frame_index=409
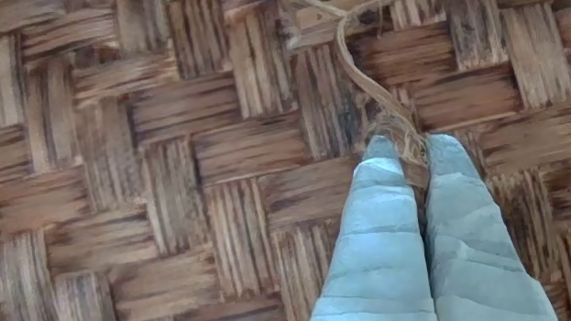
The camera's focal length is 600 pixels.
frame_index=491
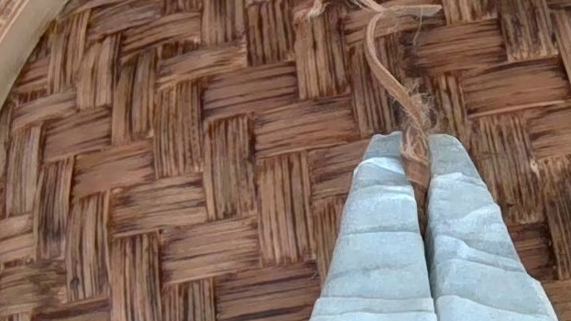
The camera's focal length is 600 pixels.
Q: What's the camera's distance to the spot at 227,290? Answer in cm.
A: 15.7 centimetres.
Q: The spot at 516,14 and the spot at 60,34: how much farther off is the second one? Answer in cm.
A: 4.2 centimetres.
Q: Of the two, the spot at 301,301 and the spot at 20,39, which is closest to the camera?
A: The spot at 301,301.
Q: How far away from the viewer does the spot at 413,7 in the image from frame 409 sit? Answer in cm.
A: 16.4 centimetres.
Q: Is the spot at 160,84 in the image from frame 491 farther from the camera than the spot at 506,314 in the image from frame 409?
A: Yes.
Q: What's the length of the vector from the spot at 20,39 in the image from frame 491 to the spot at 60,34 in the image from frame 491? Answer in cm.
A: 1.2 centimetres.
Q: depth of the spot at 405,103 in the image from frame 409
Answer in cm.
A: 16.0 centimetres.
